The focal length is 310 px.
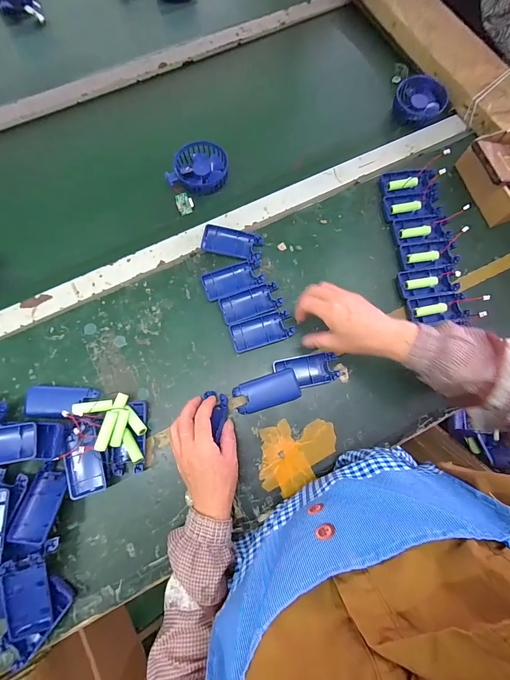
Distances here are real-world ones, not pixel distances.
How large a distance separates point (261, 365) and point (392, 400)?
201mm

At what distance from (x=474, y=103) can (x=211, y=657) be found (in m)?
0.808

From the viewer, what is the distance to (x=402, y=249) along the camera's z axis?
505mm

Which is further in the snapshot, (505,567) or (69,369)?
(69,369)

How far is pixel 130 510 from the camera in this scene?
0.423 metres

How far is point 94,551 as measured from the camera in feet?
1.341

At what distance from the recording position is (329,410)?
1.504 feet

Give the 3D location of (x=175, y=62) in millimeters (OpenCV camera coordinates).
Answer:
(-155, -542, 612)

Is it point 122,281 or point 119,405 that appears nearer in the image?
point 119,405

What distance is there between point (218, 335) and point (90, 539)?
32.0 centimetres

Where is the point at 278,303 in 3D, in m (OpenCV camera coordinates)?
(0.035, -0.056, 0.481)

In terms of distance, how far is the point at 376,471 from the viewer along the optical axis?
1.036ft

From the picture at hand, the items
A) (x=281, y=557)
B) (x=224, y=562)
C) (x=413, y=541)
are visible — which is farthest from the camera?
(x=224, y=562)

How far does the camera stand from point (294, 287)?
50.1 centimetres

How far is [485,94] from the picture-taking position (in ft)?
1.729

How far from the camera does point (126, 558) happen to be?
16.09 inches

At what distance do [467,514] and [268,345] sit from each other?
30.6 cm

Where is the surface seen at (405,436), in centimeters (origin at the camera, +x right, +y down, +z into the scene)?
(21.9, 14.1, 45.4)

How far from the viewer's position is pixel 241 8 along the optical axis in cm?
70.2

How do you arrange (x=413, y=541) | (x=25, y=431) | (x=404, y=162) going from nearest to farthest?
(x=413, y=541) → (x=25, y=431) → (x=404, y=162)

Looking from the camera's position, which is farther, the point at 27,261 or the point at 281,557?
the point at 27,261

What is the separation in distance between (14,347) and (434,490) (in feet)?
1.830

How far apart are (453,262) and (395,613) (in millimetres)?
481
